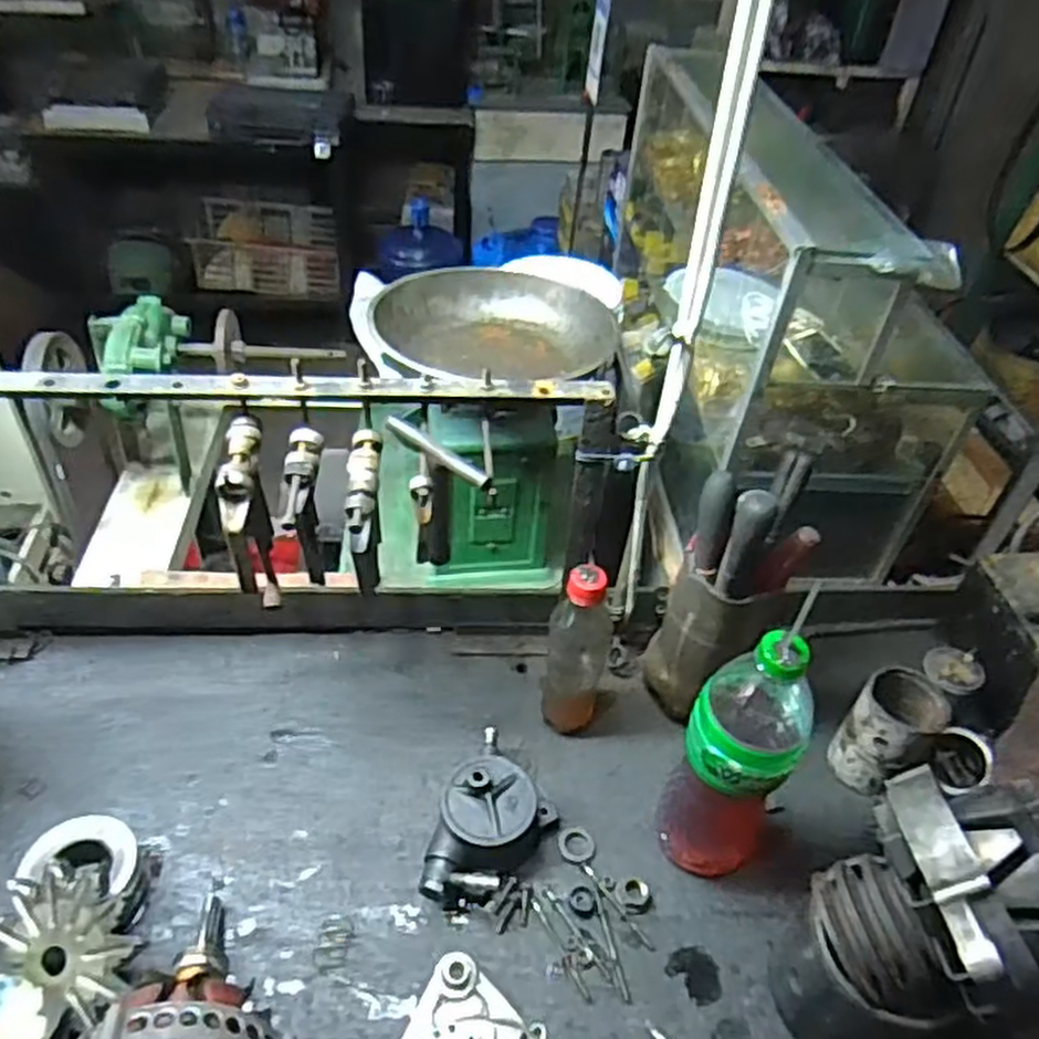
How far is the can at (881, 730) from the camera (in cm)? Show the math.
Endpoints: (925, 676), (850, 789)
Actual size ≈ 12.1 cm
Size in pixels = √((925 − 850)² + (789 − 676)²) = 136 px
Focal length ≈ 830 px
Distance from the camera = focal length × actual size / size in pixels = 830 × 12.1 / 136 = 73.8 cm
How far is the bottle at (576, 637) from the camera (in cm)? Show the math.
Endpoints: (590, 562), (569, 735)
Actual size ≈ 15.5 cm
Size in pixels = √((590 − 569)² + (735 − 562)²) = 174 px
Distance from the camera = focal length × actual size / size in pixels = 830 × 15.5 / 174 = 73.9 cm
